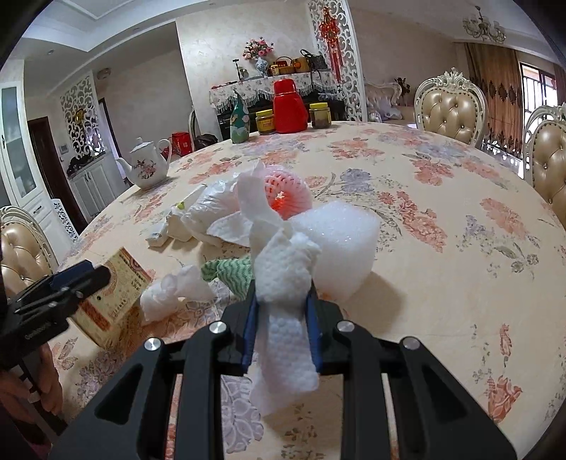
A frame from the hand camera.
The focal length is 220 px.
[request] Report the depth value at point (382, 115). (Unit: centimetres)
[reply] 243.1 cm
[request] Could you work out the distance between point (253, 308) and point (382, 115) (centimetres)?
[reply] 315.4 cm
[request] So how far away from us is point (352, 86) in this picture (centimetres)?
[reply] 204.2 cm
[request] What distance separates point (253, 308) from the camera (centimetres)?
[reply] 9.5 cm
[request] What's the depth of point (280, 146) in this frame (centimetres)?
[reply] 66.9 cm
